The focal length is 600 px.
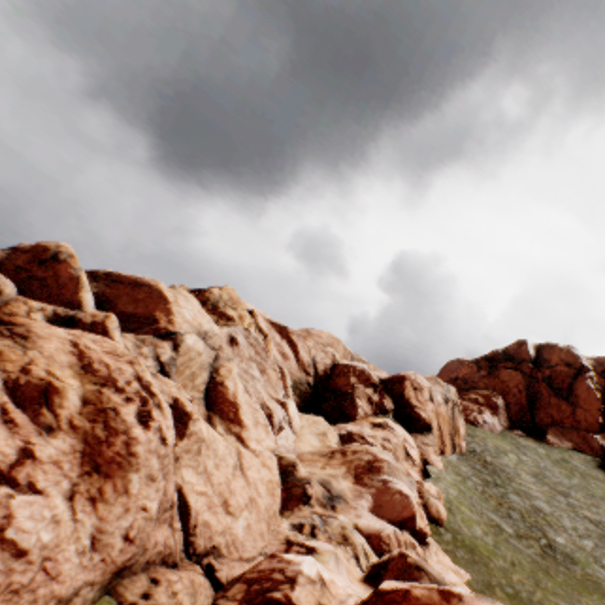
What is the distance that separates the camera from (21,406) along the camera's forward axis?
1351 cm

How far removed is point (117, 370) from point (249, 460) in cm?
631

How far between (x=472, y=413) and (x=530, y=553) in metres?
24.1

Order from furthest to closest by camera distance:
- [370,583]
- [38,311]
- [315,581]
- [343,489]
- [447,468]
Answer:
[447,468]
[343,489]
[370,583]
[38,311]
[315,581]

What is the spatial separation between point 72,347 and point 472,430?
42488 millimetres

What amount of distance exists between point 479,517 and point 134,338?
24.0m

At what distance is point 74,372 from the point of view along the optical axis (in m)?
14.9

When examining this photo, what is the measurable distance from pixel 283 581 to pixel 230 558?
2.76m

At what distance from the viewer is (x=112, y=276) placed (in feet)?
70.8

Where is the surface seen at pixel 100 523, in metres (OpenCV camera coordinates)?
(-4.14, 4.63, 12.64)

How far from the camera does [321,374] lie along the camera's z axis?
42251 millimetres

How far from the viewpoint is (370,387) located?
40828mm

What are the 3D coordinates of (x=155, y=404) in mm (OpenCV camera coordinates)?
(-3438, 2533, 14856)

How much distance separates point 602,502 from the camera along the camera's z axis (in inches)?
1717

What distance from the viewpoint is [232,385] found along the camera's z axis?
20967 mm

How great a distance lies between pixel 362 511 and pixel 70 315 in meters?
14.4

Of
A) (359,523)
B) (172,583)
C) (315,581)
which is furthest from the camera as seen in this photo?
(359,523)

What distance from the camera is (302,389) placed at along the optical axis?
134 ft

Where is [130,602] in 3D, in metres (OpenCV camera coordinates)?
(-3.60, 6.33, 12.43)

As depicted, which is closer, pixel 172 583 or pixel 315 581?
pixel 172 583

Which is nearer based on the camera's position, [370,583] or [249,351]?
[370,583]

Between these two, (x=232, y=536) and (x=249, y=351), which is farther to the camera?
(x=249, y=351)

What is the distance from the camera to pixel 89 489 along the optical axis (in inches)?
503
